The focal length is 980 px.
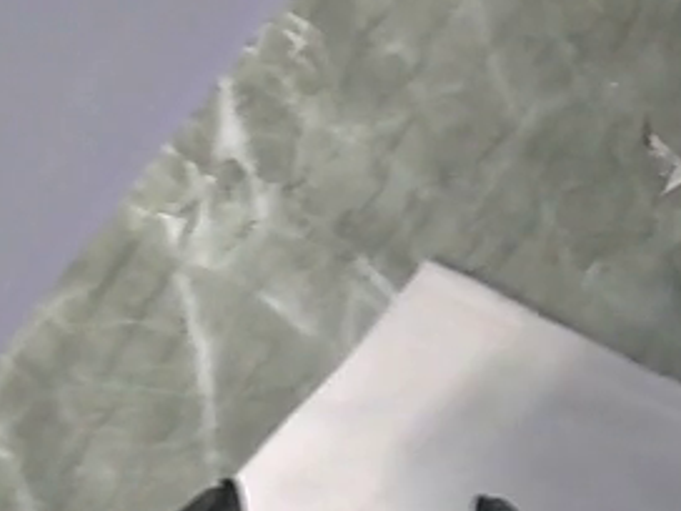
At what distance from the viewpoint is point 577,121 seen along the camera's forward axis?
7.78 inches

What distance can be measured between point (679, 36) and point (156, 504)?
0.499ft

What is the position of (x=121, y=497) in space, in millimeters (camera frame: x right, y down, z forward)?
(-53, 58, 233)

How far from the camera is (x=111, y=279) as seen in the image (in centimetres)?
24.3

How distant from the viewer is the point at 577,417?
187 mm

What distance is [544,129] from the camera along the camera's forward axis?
0.657ft

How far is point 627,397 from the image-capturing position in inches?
7.23

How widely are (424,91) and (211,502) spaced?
4.34 inches

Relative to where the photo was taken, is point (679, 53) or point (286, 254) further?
point (286, 254)

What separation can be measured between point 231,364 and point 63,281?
2.15 inches

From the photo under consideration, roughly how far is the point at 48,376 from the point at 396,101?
11.1 cm

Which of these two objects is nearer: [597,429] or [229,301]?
[597,429]

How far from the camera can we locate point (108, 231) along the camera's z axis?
0.246 m

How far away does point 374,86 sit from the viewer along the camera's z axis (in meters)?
0.219

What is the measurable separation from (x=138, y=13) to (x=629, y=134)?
0.104 m

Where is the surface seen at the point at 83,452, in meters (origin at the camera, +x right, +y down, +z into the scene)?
(-0.063, 0.048, 0.240)

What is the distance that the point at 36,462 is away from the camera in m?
0.246

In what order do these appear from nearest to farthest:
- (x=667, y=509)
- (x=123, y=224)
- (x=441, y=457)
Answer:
(x=667, y=509) < (x=441, y=457) < (x=123, y=224)

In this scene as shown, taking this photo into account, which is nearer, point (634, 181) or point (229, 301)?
point (634, 181)

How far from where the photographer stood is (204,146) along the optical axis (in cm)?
23.7

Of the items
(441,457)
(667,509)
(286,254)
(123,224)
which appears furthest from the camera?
(123,224)

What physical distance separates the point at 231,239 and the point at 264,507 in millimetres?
62

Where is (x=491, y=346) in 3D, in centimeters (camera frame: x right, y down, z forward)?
(3.1, 1.9, 19.7)
